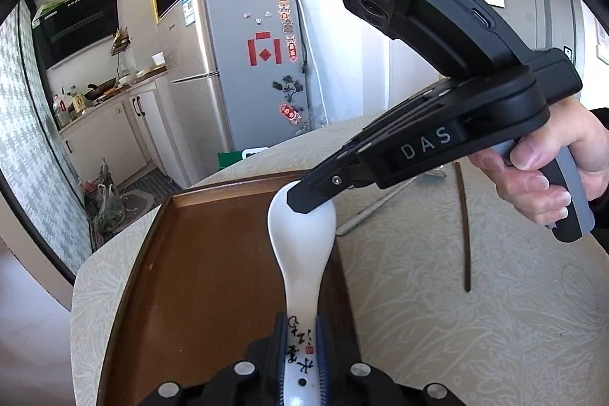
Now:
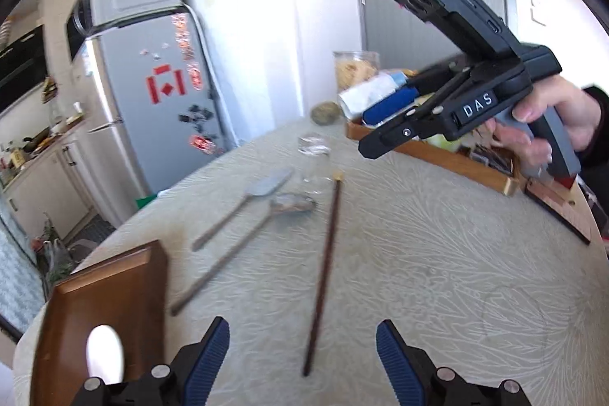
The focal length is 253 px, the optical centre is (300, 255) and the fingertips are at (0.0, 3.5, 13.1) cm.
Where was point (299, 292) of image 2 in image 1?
[450, 233]
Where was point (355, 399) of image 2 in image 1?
[500, 314]
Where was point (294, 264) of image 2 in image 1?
[441, 213]
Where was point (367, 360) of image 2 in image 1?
[502, 288]
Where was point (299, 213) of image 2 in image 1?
[434, 179]
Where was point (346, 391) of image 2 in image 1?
[493, 307]
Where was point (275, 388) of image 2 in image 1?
[446, 300]
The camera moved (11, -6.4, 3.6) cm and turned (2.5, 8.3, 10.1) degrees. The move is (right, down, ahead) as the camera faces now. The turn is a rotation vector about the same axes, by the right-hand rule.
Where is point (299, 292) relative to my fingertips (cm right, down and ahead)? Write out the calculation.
In image 1: (450, 233)
Lens distortion: too large to triangulate
Depth by eye ≈ 20.0 cm
Right of the camera = (x - centre x) × depth / focal length = (299 - 300) × 20.0 / 253 = -0.1 cm
Down from the camera = (y - centre y) × depth / focal length = (292 - 255) × 20.0 / 253 = 2.9 cm
Offset = (right, down, depth) - fingertips = (-0.1, 2.9, 20.0) - (0.0, 3.5, 13.1) = (-0.1, -0.6, 6.9) cm
Is that point where the fingertips would close? no
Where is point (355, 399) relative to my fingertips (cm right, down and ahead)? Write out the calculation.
In image 1: (500, 314)
Lens distortion: too large to triangulate
Depth by eye ≈ 13.9 cm
Right of the camera ≈ 3.5 cm
Down from the camera ≈ 9.2 cm
Offset = (right, down, depth) - fingertips = (3.5, 9.2, 13.9) - (0.0, 3.5, 13.1) = (3.5, 5.7, 0.8) cm
Is that point where the fingertips would close? no
